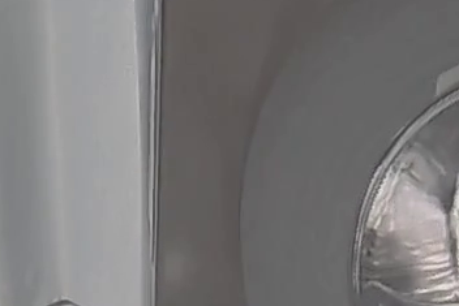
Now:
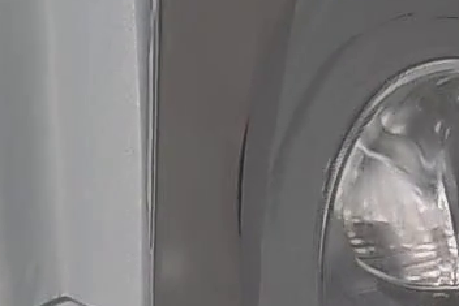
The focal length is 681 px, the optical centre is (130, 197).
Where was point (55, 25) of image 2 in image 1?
[54, 28]
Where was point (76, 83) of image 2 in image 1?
[76, 89]
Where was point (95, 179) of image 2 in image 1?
[96, 186]
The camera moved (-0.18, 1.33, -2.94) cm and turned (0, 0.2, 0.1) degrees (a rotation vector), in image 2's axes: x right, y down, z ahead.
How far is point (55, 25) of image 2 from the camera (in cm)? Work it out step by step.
Same point in image 1: (54, 28)
Lens distortion: small
Without the rotation = (54, 28) rotated by (0, -0.2, -0.1) degrees = (51, 28)
Disparity in x = 51 - 55 = -4 px, too small to triangulate
Depth ≈ 101.0 cm
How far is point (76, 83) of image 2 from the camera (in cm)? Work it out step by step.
Same point in image 1: (76, 89)
Lens distortion: small
Without the rotation = (76, 89) rotated by (0, -0.2, -0.1) degrees = (73, 89)
Disparity in y = 89 - 83 = 6 px, too small to triangulate
Depth ≈ 102.9 cm
